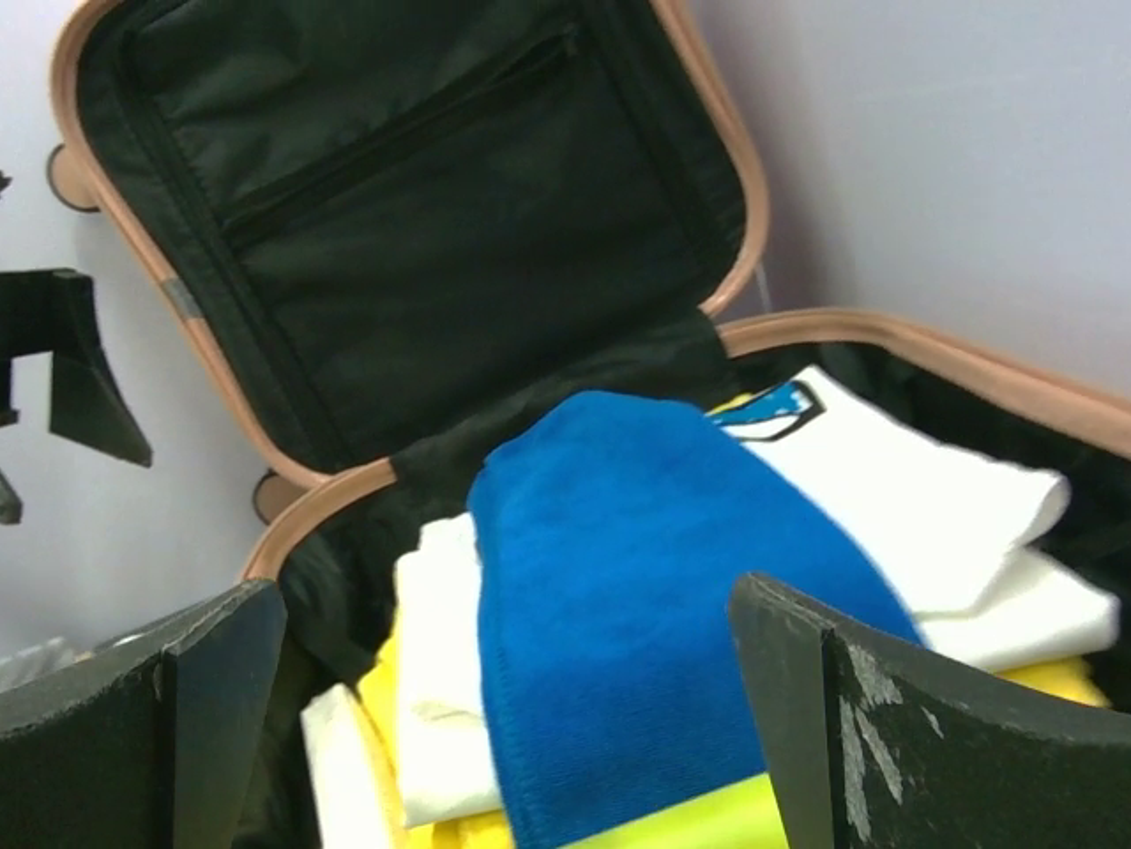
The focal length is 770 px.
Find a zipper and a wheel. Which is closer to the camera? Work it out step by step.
Zipper: pixel (531, 66), depth ~ 52.1 cm
Wheel: pixel (62, 172), depth ~ 57.8 cm
Compare the depths: 52.1 < 57.8
Closer to the camera: zipper
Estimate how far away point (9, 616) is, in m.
0.72
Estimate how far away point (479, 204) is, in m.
0.55
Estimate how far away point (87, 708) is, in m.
0.07
